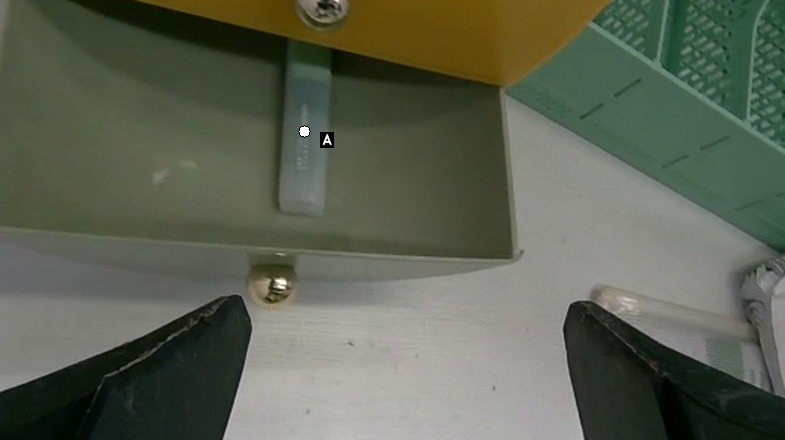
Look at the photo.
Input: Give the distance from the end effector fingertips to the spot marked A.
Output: Roughly 183 mm.
